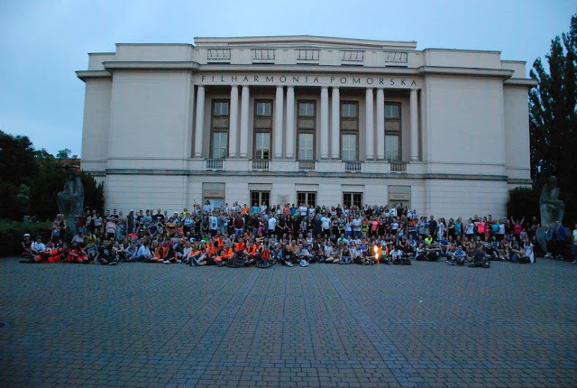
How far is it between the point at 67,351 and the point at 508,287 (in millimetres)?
12211

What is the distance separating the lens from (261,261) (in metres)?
18.7

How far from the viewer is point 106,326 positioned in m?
7.56

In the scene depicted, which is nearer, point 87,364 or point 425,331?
point 87,364

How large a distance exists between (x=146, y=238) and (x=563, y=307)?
18.2 metres

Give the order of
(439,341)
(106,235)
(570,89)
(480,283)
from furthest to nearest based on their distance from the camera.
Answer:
(570,89), (106,235), (480,283), (439,341)

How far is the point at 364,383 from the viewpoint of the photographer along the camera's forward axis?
5.09 m

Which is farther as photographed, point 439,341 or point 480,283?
point 480,283

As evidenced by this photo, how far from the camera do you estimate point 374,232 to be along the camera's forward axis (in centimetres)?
2569

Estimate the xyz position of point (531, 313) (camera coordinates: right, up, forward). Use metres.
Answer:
(5.40, -2.65, 9.07)

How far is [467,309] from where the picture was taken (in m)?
9.47

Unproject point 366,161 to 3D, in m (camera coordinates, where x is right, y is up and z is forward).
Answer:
(6.80, 2.79, 35.62)

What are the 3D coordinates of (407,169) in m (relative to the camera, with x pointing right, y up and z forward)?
(10.46, 2.17, 35.75)

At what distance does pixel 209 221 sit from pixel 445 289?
1686 cm

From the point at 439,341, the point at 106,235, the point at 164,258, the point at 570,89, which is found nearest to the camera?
the point at 439,341

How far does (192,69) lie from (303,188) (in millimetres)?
14502

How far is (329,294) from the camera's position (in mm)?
11398

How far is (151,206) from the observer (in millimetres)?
35375

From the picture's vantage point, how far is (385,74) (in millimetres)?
37031

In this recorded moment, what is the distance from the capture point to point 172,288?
39.7ft

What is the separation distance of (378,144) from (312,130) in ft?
21.1

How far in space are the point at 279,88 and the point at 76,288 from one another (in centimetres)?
2884
